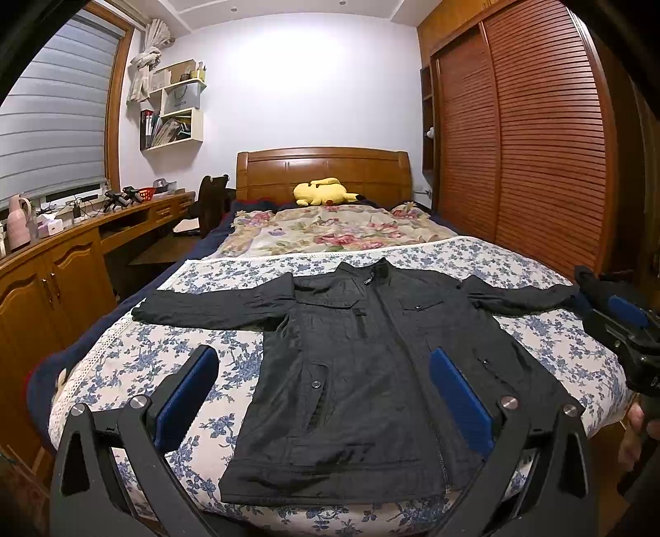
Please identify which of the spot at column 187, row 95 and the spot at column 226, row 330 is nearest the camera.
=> The spot at column 226, row 330
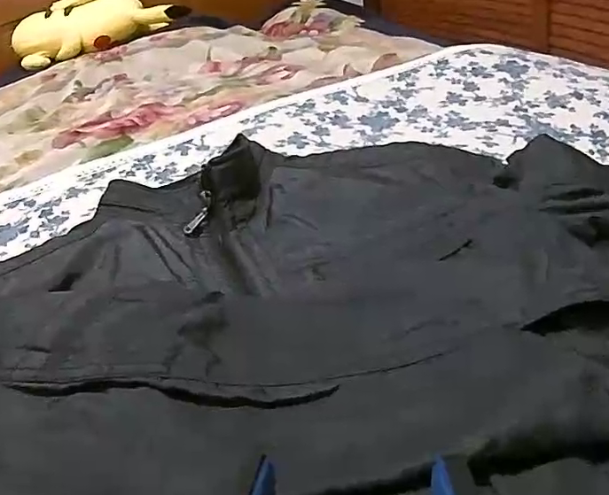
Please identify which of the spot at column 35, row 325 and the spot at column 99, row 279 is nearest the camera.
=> The spot at column 35, row 325
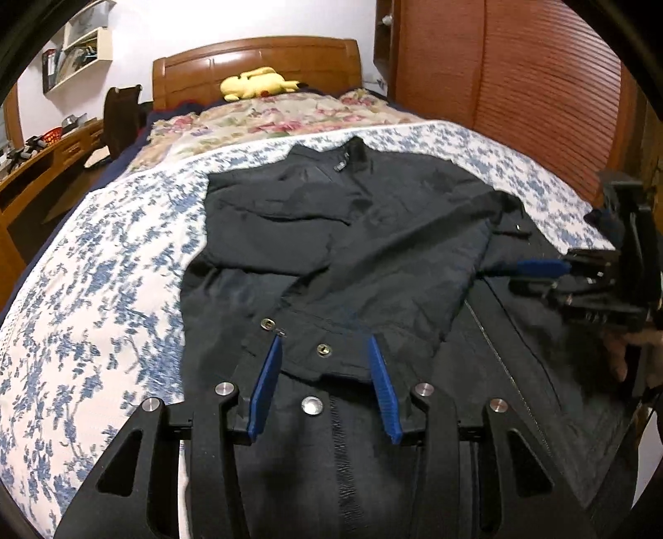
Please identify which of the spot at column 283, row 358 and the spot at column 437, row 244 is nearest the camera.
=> The spot at column 283, row 358
